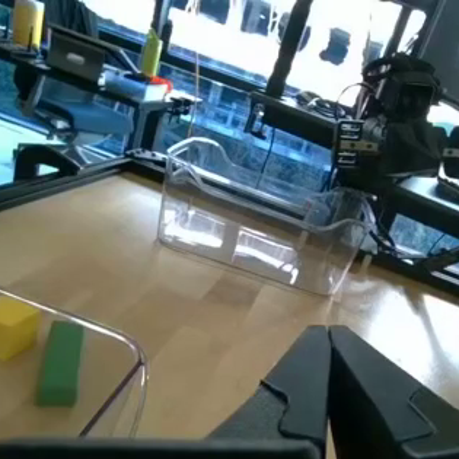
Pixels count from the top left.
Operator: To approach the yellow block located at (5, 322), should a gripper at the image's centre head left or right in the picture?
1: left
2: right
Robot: 1
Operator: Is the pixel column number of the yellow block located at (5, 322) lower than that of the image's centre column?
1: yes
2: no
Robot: 1
